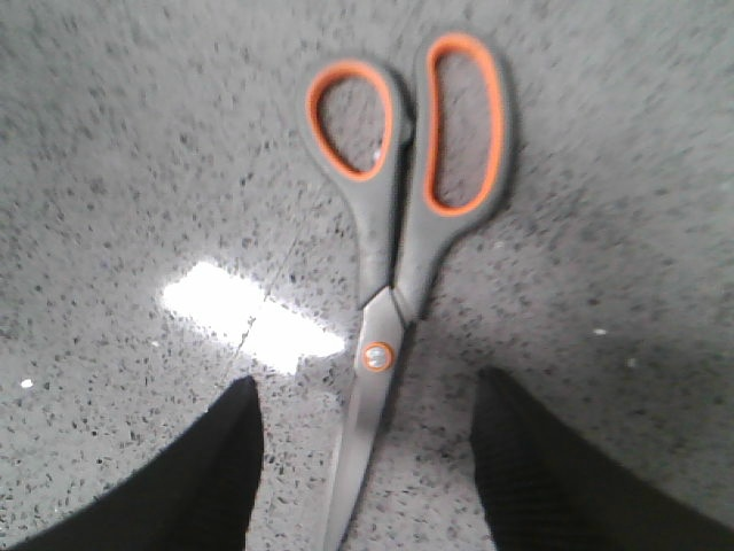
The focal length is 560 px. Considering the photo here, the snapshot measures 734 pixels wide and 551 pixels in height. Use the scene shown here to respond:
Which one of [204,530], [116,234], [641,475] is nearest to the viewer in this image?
[204,530]

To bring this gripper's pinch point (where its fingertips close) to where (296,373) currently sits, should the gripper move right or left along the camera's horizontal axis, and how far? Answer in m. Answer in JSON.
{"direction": "left", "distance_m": 0.028}

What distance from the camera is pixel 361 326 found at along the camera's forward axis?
201 millimetres

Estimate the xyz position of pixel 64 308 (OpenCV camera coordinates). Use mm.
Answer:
(-115, 17, 213)

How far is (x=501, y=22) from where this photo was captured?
20.5cm

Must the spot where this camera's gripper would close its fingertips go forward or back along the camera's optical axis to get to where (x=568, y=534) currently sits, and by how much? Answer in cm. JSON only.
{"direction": "back", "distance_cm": 4.9}

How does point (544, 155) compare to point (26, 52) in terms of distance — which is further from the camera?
point (26, 52)

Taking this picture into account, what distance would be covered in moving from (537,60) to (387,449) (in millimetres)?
149

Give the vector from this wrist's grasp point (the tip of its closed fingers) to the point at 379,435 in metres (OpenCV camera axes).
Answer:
(0.002, 0.030, 0.084)

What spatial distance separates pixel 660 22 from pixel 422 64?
8.4 cm

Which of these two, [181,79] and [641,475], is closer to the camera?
[641,475]

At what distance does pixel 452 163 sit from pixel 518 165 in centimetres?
2.3

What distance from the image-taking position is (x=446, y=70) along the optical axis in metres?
0.206

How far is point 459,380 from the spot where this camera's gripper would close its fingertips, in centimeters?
8.8

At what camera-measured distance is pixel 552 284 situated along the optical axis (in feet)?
0.648

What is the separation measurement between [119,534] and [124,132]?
18.2 cm

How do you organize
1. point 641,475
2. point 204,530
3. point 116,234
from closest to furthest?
point 204,530 → point 641,475 → point 116,234

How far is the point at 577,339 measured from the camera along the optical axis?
0.195m

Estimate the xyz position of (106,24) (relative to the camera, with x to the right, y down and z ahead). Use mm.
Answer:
(-102, -92, 218)

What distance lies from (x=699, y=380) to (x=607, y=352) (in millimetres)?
31

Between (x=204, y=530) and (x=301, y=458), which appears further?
(x=301, y=458)

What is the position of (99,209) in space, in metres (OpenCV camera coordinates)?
(-0.103, -0.020, 0.213)

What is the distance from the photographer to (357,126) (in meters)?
0.209

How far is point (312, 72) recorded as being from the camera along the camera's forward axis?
206mm

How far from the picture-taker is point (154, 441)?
207 mm

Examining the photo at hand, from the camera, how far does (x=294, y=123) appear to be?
0.209 metres
